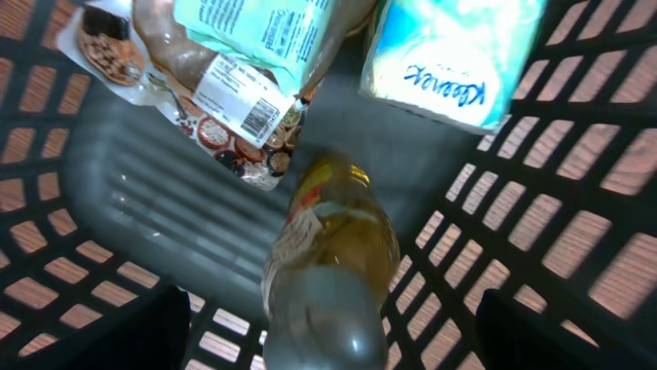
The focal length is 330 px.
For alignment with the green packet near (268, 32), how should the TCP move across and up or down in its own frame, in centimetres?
2.9 cm to the left; 6.8 cm up.
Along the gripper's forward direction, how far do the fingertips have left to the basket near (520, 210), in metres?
About 0.065 m.
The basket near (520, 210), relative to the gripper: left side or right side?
Right.
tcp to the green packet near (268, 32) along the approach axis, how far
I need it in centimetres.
About 10.7 cm.
